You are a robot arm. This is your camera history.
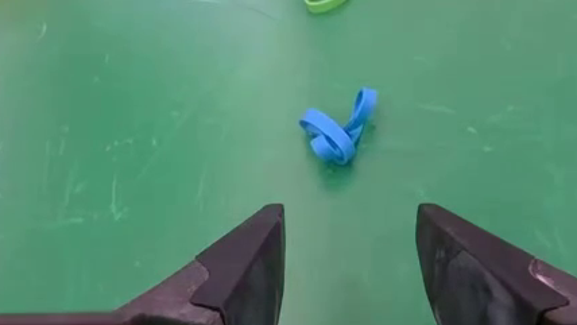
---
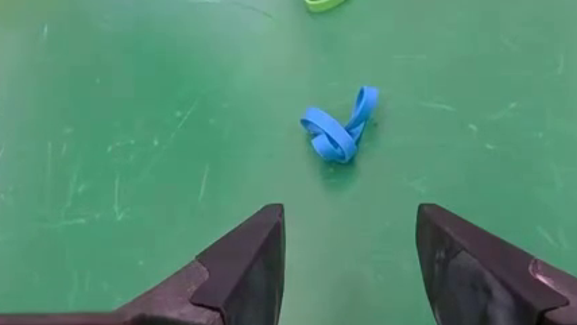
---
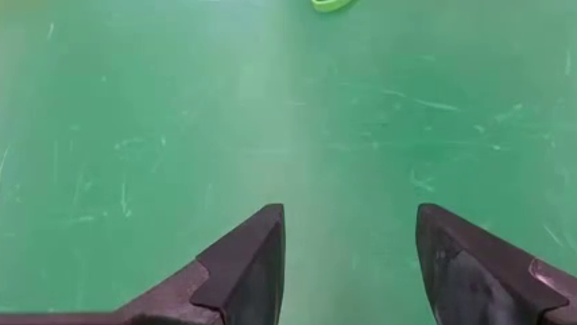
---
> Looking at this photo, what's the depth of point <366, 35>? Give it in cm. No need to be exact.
23 centimetres
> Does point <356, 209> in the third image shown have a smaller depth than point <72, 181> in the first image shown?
yes
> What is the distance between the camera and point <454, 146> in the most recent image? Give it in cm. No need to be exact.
18 centimetres
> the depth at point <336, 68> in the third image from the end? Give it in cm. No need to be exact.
22 centimetres
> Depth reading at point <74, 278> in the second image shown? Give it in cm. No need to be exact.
17 centimetres
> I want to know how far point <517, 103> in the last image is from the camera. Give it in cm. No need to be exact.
19 centimetres
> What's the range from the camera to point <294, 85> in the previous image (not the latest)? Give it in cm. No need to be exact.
21 centimetres
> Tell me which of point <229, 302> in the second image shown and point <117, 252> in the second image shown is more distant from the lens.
point <117, 252> in the second image shown
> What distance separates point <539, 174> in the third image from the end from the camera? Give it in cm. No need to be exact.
16 centimetres
